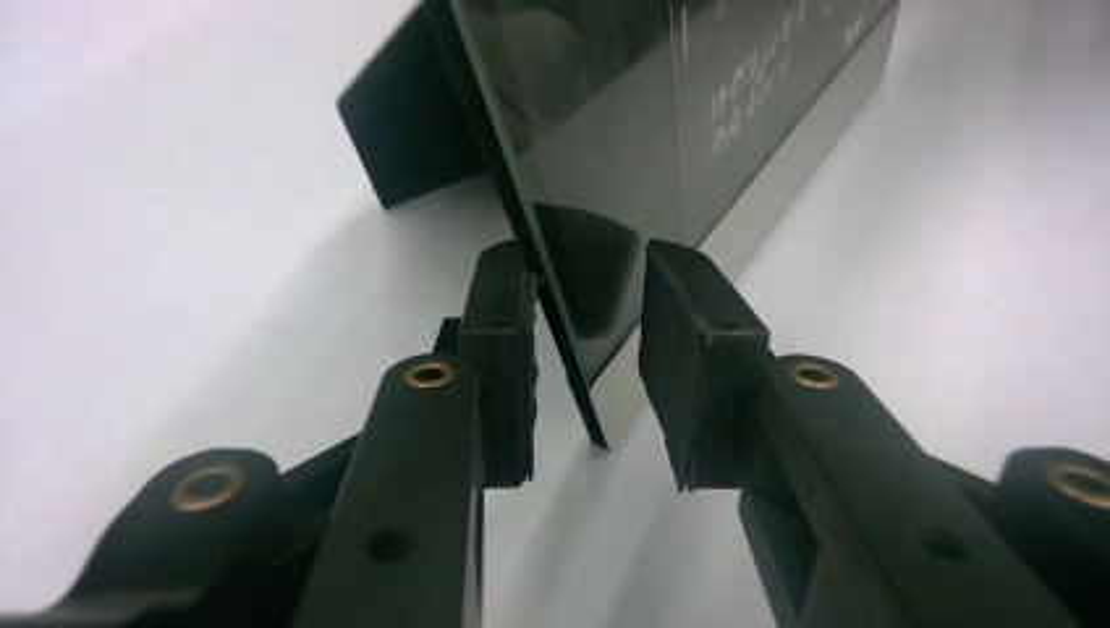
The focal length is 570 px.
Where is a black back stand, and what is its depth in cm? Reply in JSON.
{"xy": [407, 119], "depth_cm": 15.7}
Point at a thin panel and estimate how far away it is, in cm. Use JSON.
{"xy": [629, 119], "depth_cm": 9.0}
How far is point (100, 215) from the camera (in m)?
0.17
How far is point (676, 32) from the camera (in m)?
0.09
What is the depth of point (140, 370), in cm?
14.6
